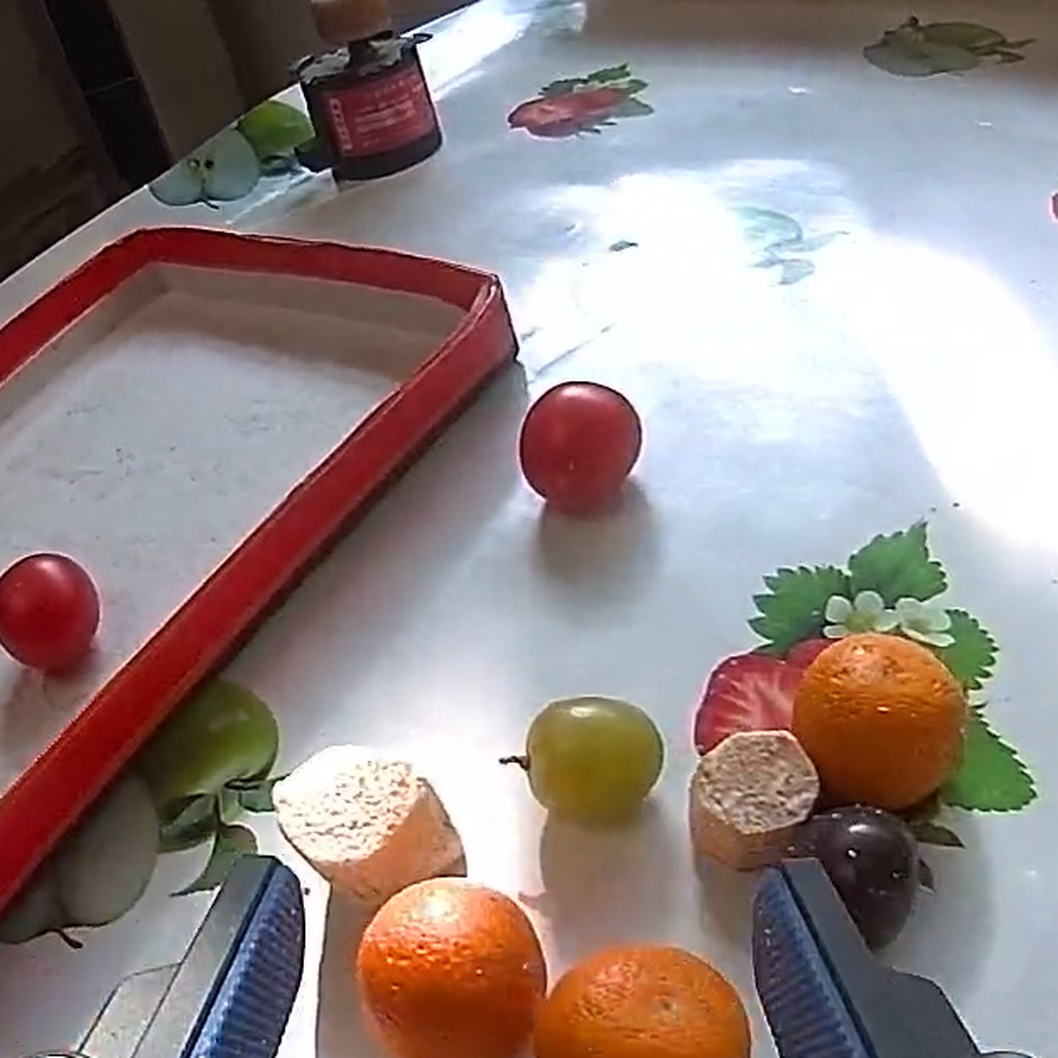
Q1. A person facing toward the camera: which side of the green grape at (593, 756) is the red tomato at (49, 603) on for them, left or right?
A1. right

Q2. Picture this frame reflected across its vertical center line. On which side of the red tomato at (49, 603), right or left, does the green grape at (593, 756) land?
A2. left

